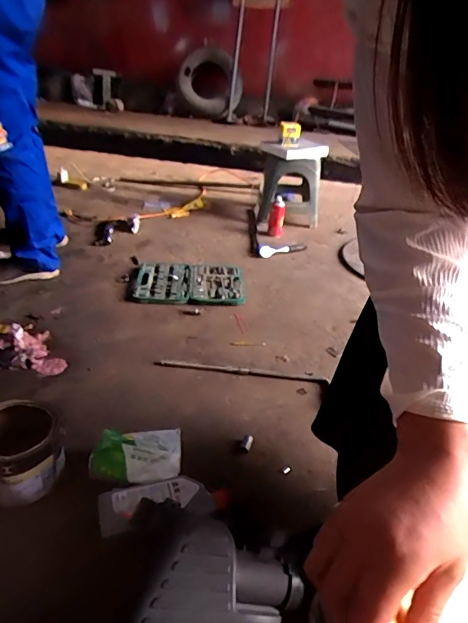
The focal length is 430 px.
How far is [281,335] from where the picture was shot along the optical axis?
1.384m

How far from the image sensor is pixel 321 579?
0.913 feet

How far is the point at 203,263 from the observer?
1.724 metres

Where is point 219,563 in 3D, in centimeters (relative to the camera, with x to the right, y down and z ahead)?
(-2.1, 37.0, 63.3)

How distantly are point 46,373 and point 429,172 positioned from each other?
43.98 inches

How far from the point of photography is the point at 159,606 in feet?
1.921

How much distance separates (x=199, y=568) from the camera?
2.038ft

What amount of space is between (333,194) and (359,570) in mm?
2393

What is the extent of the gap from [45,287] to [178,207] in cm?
89.9

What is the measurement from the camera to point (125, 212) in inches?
83.55

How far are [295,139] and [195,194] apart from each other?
25.52 inches

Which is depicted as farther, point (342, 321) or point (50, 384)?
point (342, 321)

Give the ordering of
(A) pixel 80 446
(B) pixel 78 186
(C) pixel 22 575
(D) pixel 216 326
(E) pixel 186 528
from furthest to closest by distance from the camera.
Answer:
(B) pixel 78 186 → (D) pixel 216 326 → (A) pixel 80 446 → (C) pixel 22 575 → (E) pixel 186 528

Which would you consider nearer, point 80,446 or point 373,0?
point 373,0

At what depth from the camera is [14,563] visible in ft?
2.485

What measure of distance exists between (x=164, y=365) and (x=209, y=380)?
5.62 inches

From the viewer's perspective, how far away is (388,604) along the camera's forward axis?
25.0 cm

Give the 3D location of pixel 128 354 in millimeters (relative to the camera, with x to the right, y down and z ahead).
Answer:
(-307, 124, 1254)

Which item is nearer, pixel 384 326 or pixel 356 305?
pixel 384 326

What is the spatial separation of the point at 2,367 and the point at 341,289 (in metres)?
1.167

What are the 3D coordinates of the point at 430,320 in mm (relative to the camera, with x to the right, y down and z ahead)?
(146, 7, 320)

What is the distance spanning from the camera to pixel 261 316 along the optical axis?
4.820 feet

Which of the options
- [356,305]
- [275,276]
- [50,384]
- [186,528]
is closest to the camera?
[186,528]
